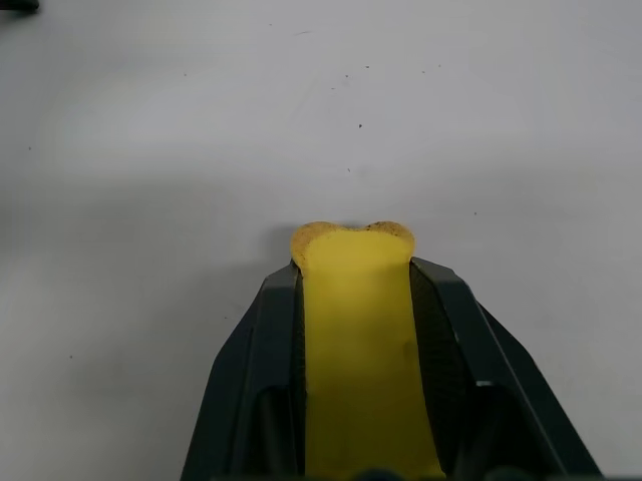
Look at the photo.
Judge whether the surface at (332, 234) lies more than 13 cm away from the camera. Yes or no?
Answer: no
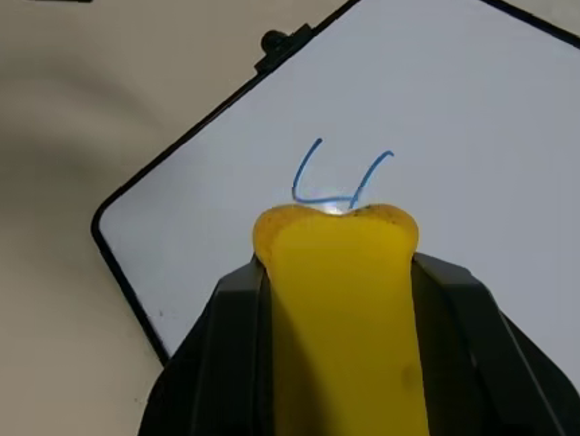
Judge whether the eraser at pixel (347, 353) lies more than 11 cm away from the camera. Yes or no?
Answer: no
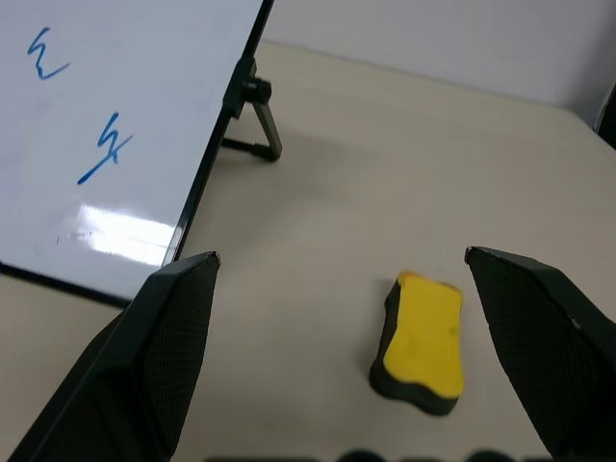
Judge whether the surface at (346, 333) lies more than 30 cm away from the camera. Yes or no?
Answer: no
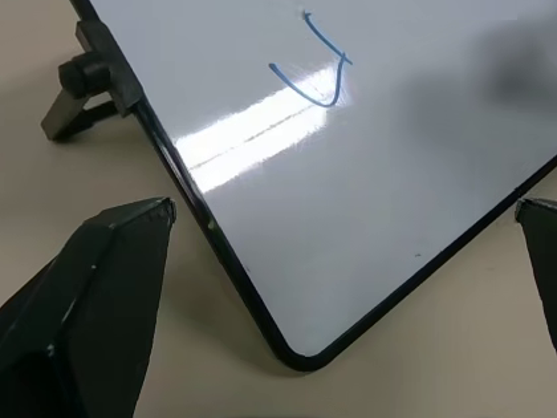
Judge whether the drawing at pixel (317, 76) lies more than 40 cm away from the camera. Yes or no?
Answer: no
